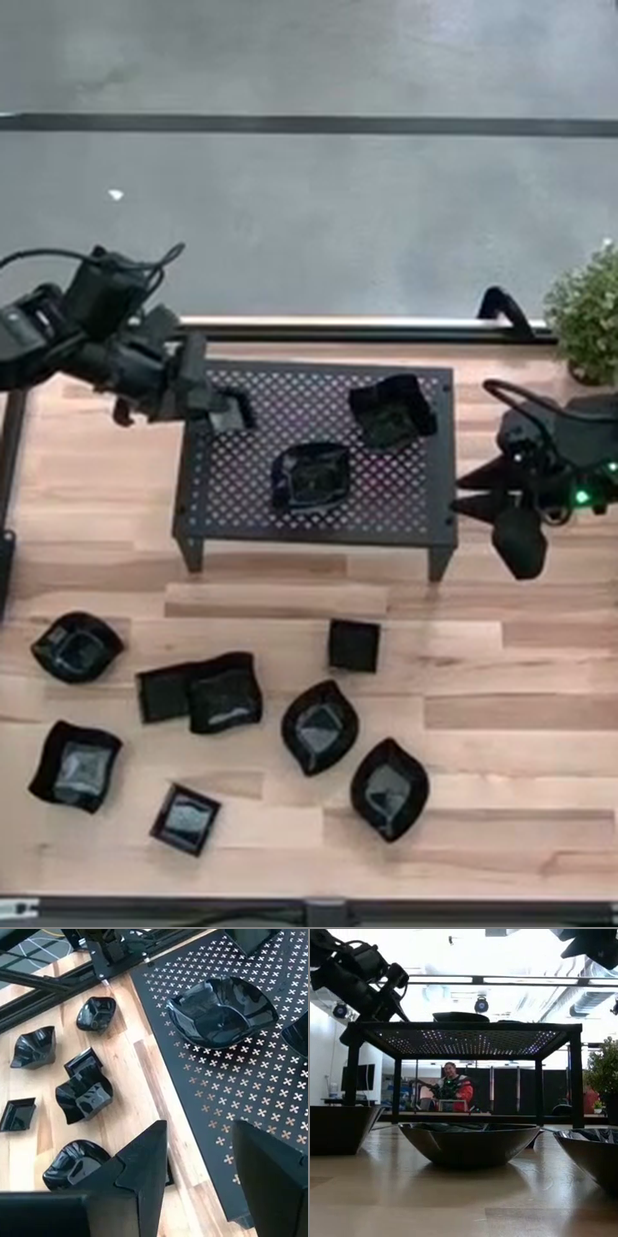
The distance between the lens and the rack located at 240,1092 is twenty-three centimetres.
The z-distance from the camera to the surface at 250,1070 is twenty-four centimetres.
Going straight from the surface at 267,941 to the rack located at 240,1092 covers twenty centimetres.
